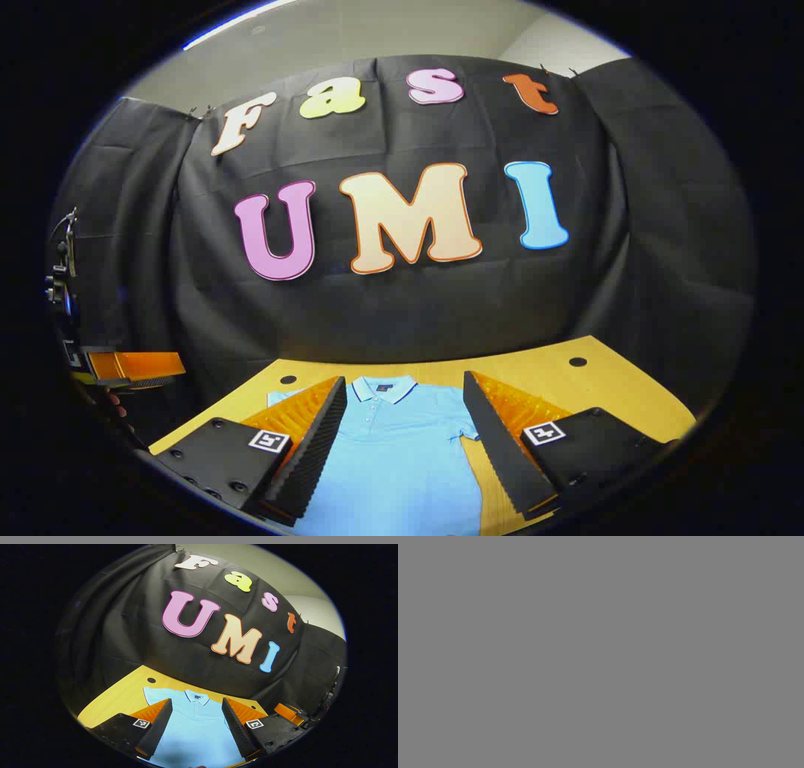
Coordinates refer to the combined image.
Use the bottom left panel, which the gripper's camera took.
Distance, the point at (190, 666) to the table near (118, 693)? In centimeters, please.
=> 46.5 cm
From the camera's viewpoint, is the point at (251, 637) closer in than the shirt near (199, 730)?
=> no
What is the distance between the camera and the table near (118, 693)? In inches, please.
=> Somewhere near 12.0 in.
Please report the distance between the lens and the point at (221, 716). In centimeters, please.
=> Around 43.9 cm.
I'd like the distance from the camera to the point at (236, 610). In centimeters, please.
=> It's 53.8 cm away.
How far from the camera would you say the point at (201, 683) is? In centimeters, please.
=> 67.3 cm from the camera.
